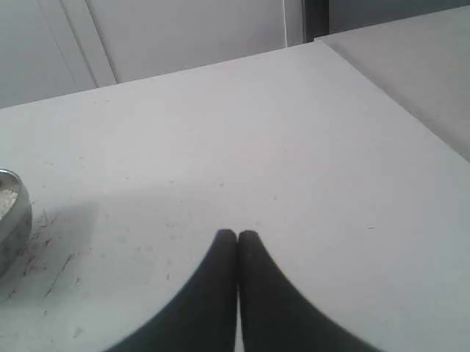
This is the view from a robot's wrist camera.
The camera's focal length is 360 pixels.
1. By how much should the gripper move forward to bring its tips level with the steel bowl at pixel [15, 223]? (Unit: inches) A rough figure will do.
Roughly 8 in ahead of the tips.
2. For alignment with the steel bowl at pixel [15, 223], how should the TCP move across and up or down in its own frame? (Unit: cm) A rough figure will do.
Move the gripper 20 cm to the left and 10 cm down.
